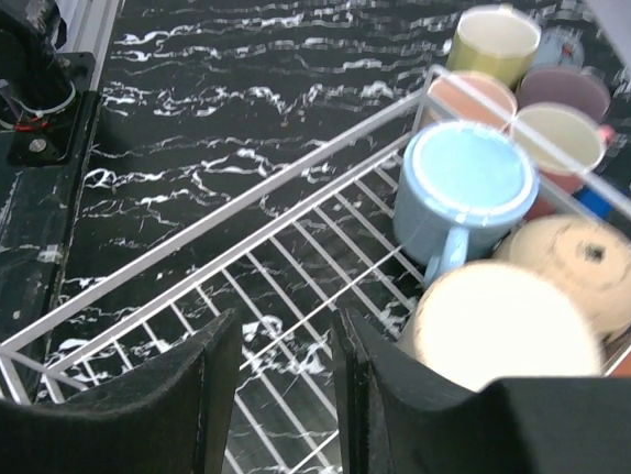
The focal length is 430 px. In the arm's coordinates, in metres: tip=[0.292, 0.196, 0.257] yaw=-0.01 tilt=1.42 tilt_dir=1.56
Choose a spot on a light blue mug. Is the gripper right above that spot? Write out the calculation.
Light blue mug: pixel (469, 184)
Where the gripper would land: (295, 438)
Error right in the image ~ 0.129 m
Error up in the image ~ 0.152 m
Image right, in the arm's axes = (cos(yaw), sin(yaw)) = (cos(-0.01), sin(-0.01)) = (1.000, -0.010)
Image up, in the arm's axes = (-sin(yaw), cos(yaw)) = (0.010, 1.000)
Move = error right * image right + error up * image up = 0.129 * (1.000, -0.010) + 0.152 * (0.010, 1.000) = (0.131, 0.151) m
New position = tip + move = (0.292, 0.196) + (0.131, 0.151) = (0.423, 0.347) m
Distance to move = sqrt(0.131**2 + 0.151**2) = 0.200 m
Lined up (within 0.02 m)? 0.200 >= 0.02, so no
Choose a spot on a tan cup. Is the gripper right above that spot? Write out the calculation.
Tan cup: pixel (582, 255)
Where the gripper would land: (295, 438)
Error right in the image ~ 0.190 m
Error up in the image ~ 0.087 m
Image right, in the arm's axes = (cos(yaw), sin(yaw)) = (cos(-0.01), sin(-0.01)) = (1.000, -0.010)
Image up, in the arm's axes = (-sin(yaw), cos(yaw)) = (0.010, 1.000)
Move = error right * image right + error up * image up = 0.190 * (1.000, -0.010) + 0.087 * (0.010, 1.000) = (0.191, 0.085) m
New position = tip + move = (0.292, 0.196) + (0.191, 0.085) = (0.483, 0.281) m
Distance to move = sqrt(0.191**2 + 0.085**2) = 0.209 m
Lined up (within 0.02 m)? 0.209 >= 0.02, so no
